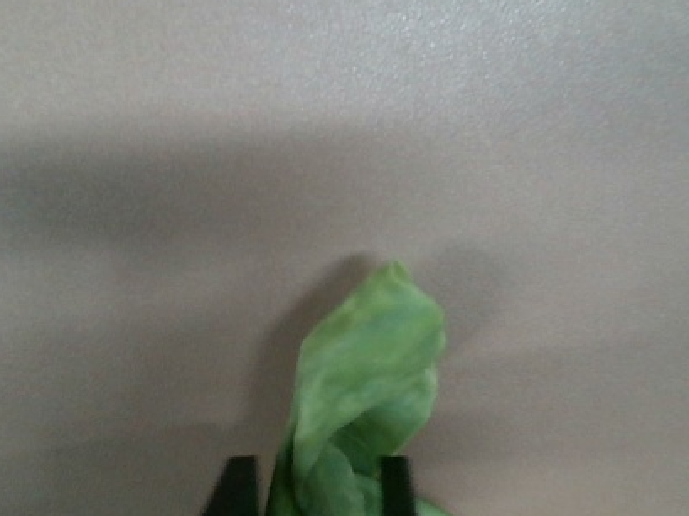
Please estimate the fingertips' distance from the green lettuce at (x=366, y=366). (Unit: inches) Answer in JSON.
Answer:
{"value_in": 1.7}
